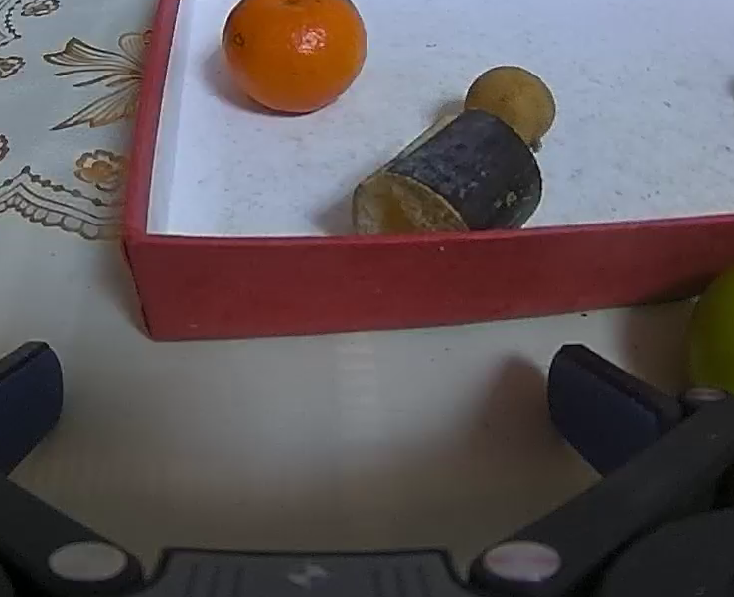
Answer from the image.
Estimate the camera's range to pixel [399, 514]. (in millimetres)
Around 140 millimetres.
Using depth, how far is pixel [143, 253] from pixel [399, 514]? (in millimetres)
Close to 71 millimetres.
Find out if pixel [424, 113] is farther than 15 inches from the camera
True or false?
False.
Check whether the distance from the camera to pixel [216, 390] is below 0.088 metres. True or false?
False.
